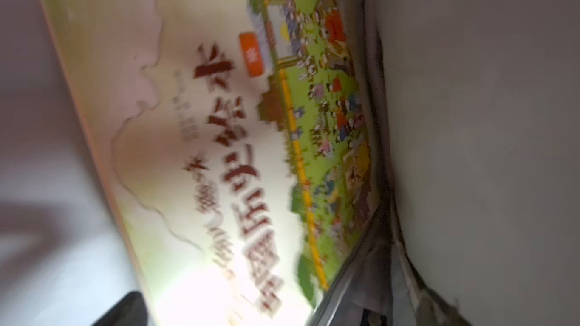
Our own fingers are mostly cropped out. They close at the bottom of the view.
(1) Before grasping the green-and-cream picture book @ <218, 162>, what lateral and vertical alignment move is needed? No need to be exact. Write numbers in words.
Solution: twenty-nine millimetres to the left / sixteen millimetres up
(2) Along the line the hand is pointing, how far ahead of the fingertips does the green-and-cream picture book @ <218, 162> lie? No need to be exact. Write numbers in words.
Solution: sixty-two millimetres
